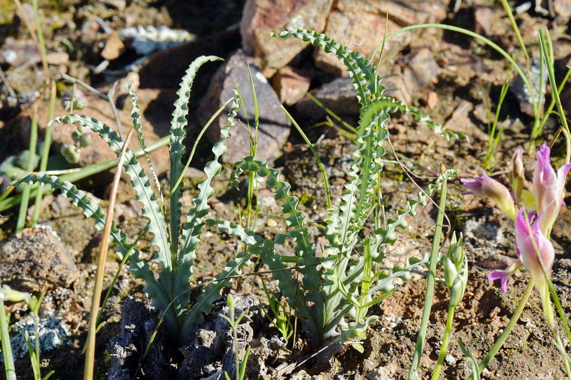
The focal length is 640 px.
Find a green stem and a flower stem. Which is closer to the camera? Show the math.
Green stem: pixel (471, 35), depth ≈ 32.4 cm
Flower stem: pixel (507, 328), depth ≈ 20.4 cm
Compare the depths: 20.4 < 32.4
Closer: flower stem
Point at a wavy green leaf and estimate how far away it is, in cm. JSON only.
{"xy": [197, 219], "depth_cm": 25.2}
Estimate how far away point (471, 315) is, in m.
0.277
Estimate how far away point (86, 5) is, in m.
0.485
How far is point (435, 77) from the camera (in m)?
0.407
